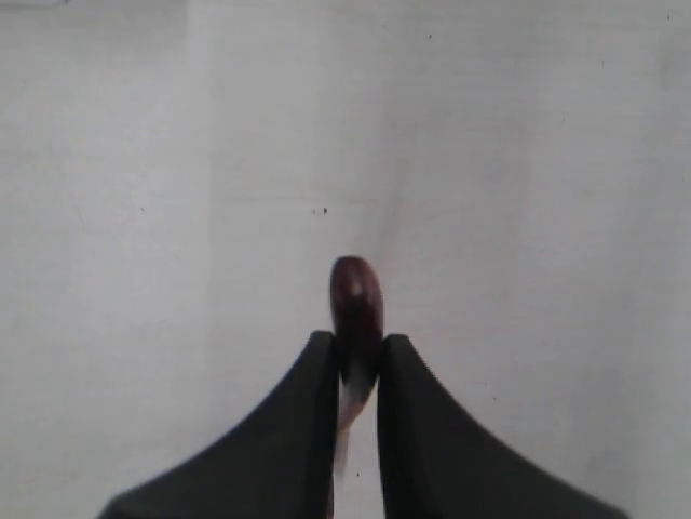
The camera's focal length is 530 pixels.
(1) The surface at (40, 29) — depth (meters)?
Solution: 0.189
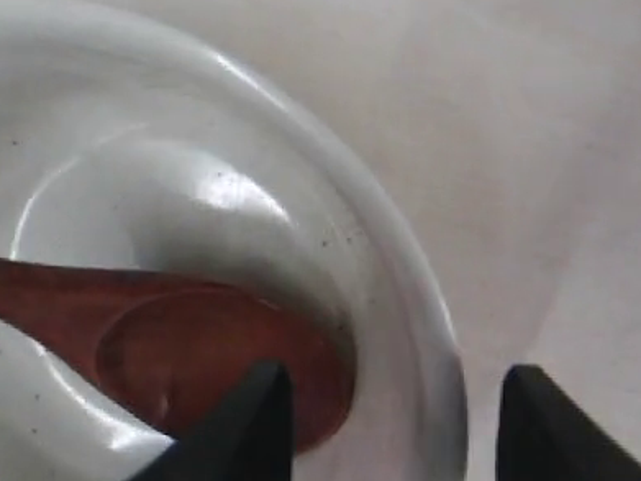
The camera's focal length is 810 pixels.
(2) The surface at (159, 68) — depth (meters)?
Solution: 0.161
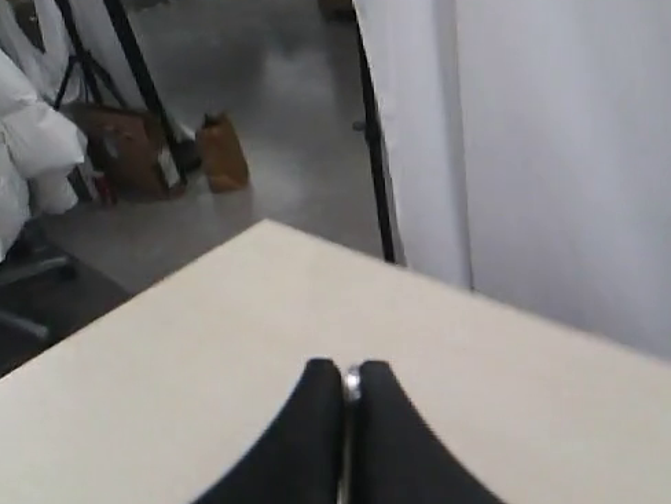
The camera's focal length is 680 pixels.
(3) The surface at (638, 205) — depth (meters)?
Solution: 0.713
